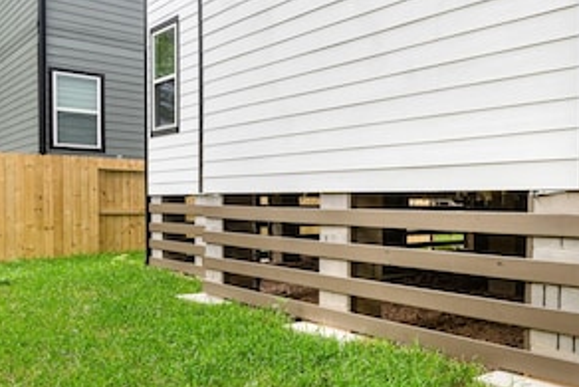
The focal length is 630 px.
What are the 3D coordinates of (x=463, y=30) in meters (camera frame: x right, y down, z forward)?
(1.03, -0.97, 3.58)

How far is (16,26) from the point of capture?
13.6 metres

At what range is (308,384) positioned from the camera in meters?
3.38

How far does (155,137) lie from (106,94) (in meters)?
4.92

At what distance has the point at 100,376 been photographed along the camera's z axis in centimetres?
372

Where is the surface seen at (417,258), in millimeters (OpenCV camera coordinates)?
(801, 405, 3805)

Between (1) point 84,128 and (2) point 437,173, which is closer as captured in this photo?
(2) point 437,173

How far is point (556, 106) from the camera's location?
3014 millimetres

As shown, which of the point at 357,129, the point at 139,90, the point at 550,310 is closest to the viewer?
the point at 550,310

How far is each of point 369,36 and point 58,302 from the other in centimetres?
370

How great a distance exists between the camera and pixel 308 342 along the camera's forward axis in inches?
161

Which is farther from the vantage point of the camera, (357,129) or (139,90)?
(139,90)

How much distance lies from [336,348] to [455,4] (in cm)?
222

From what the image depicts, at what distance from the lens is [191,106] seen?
287 inches

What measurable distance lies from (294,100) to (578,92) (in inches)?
108

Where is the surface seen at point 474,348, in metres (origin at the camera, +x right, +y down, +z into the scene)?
(1.06, 0.88, 3.44)

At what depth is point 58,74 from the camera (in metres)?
12.1

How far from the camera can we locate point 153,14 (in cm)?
847

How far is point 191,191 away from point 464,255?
13.8 ft

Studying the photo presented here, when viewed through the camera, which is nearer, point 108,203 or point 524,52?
point 524,52

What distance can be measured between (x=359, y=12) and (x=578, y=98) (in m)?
1.98

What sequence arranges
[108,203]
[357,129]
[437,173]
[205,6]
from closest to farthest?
[437,173], [357,129], [205,6], [108,203]

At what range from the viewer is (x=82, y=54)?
40.6ft
